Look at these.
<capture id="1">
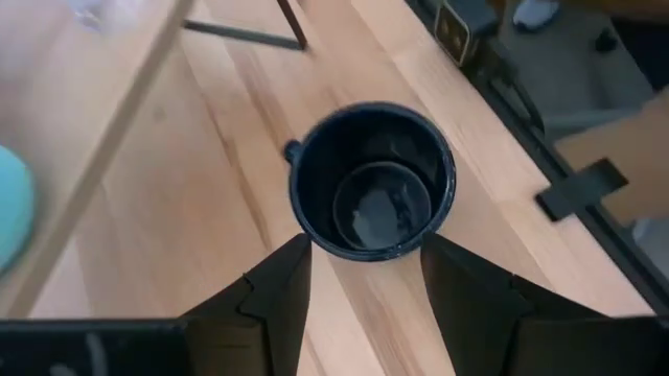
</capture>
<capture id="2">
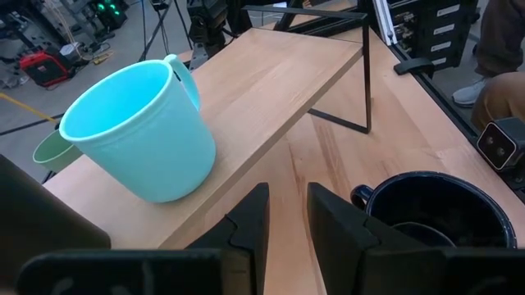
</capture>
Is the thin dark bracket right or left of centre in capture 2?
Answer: Right
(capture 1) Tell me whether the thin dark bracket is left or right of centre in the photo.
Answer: Left
